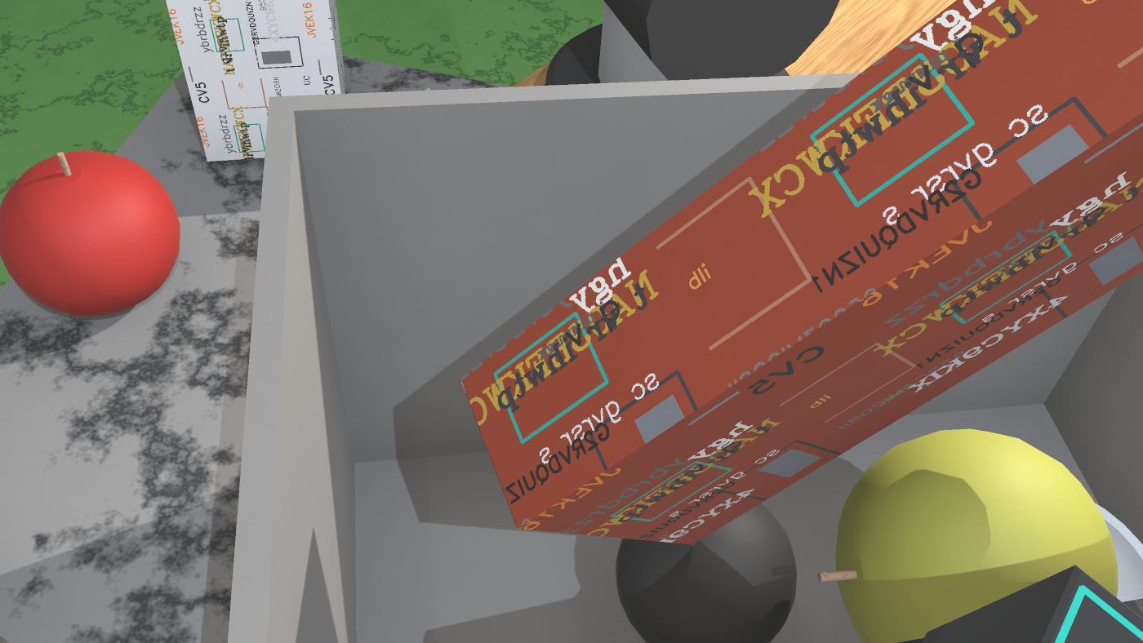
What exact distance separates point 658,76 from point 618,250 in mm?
176

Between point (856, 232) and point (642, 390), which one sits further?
point (642, 390)

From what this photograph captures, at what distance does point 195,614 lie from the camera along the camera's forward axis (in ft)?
1.210

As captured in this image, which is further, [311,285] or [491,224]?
[491,224]

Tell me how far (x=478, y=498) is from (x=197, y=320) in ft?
0.504

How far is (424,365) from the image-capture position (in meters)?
0.373

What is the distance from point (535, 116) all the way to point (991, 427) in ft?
0.827

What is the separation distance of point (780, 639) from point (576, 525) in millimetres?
146

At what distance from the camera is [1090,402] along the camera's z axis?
0.417 meters

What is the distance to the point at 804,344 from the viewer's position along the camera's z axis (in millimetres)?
218

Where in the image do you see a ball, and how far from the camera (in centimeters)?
(710, 583), 30.9 centimeters

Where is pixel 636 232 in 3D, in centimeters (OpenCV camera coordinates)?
(2.1, -2.8, 33.9)

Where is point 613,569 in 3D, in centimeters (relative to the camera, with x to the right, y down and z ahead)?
(1.5, 9.0, 38.6)

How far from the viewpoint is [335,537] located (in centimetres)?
31.6

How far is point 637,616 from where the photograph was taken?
32.2cm

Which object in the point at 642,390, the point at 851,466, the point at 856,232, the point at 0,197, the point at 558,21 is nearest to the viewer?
the point at 856,232

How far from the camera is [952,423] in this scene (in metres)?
0.439

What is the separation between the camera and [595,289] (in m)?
0.247
